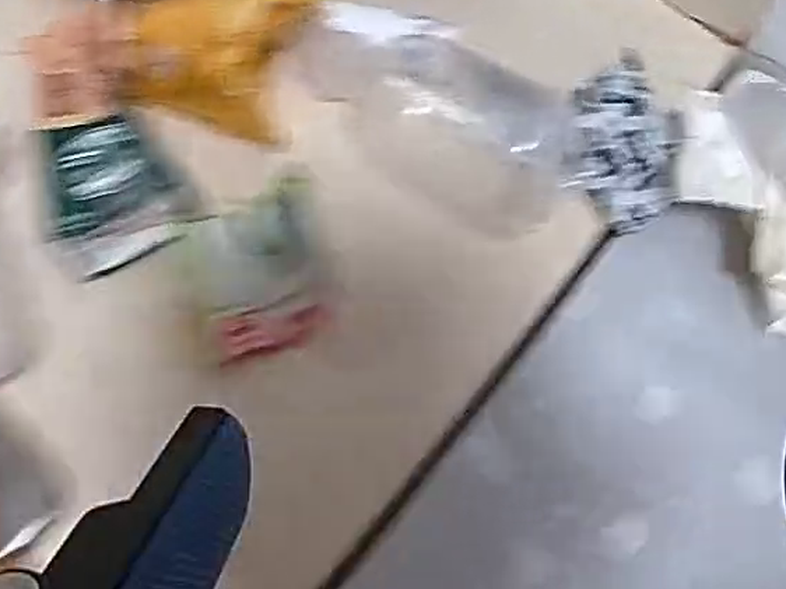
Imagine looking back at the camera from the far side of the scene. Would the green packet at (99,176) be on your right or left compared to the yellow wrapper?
right
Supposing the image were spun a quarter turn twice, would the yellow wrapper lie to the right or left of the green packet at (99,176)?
left
